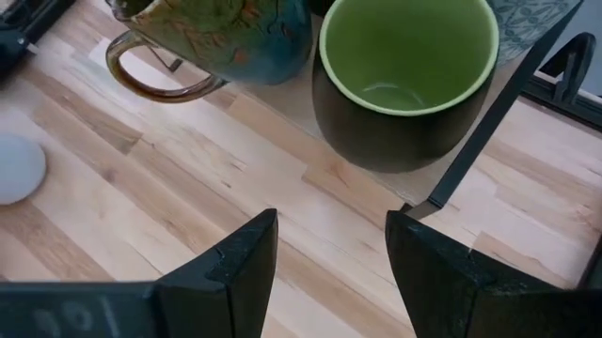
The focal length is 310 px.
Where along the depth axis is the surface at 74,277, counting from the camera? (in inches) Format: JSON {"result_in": 16}
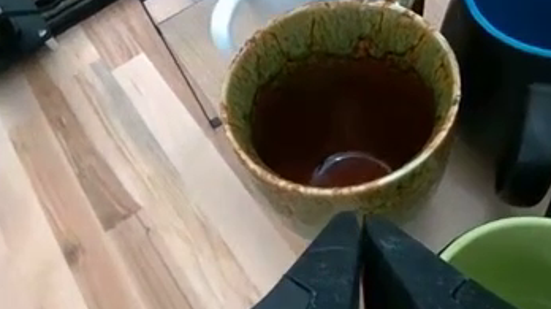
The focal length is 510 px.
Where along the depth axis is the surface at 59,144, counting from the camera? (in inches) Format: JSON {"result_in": 23}
